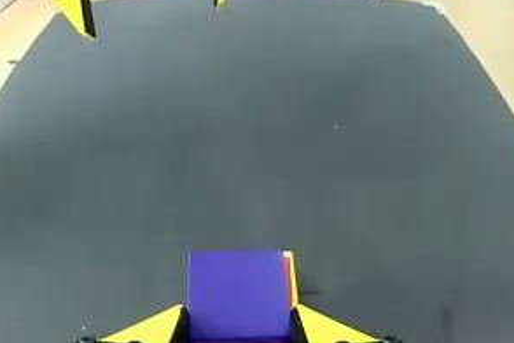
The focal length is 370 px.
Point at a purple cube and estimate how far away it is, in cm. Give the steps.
Position in the image: (238, 294)
Endpoints: (187, 300), (288, 297)
Size in the image = sqrt((288 - 187)^2 + (300 - 297)^2) = 101 px
True size ≈ 2.9 cm
Depth = focal length * true size / size in the image = 370 * 2.9 / 101 = 10.6 cm
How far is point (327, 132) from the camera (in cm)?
35.6
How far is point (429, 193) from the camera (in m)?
0.31
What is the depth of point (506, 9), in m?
2.35
